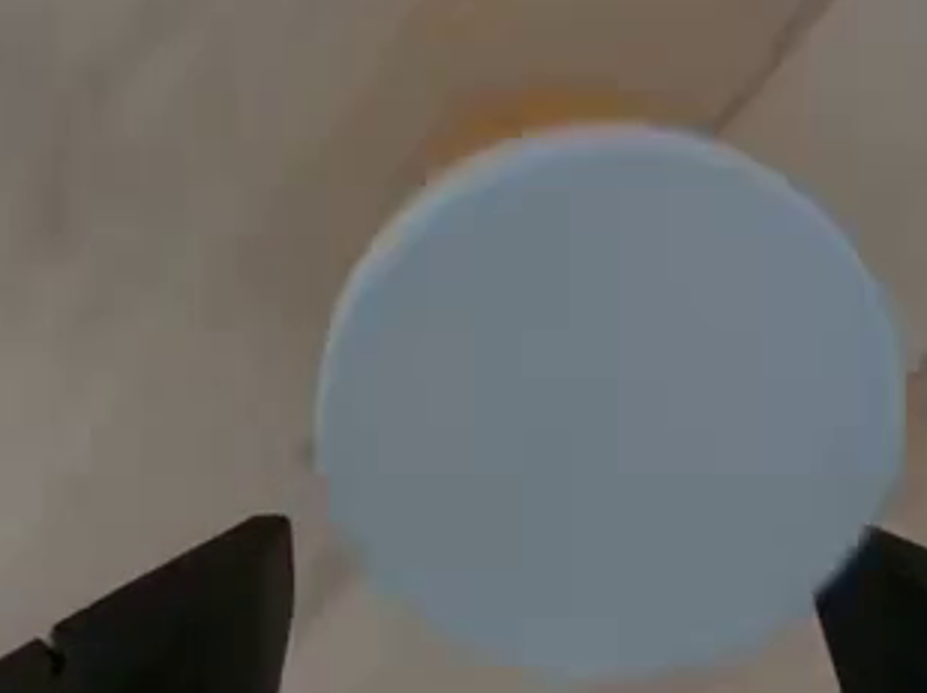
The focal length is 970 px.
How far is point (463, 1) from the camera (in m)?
0.127
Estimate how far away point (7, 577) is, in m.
0.160
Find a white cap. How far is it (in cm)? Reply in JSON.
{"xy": [610, 406], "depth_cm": 7.9}
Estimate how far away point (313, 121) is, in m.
0.132
